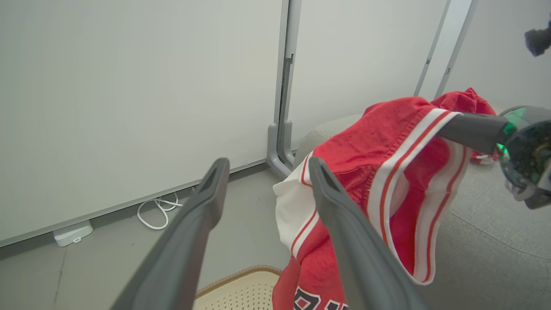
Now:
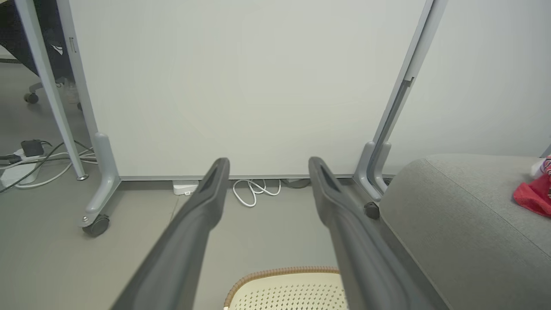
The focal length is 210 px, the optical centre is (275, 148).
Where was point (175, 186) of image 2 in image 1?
[57, 237]
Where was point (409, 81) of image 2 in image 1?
[290, 58]
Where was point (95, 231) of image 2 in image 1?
out of view
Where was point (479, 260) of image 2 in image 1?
hidden
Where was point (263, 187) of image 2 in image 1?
[175, 202]
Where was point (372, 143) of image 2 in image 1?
[274, 124]
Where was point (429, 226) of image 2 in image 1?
hidden
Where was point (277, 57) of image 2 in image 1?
[134, 53]
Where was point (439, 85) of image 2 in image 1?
[318, 58]
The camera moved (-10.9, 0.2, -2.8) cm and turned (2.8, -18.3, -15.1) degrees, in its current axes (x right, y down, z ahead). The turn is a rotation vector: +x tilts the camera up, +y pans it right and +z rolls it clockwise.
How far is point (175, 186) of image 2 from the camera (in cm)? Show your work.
Same point in image 1: (57, 237)
Lens distortion: too large to triangulate
Estimated depth ≈ 79.1 cm
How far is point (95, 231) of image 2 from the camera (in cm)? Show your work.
Same point in image 1: out of view, so can't triangulate
Estimated depth ≈ 59.1 cm
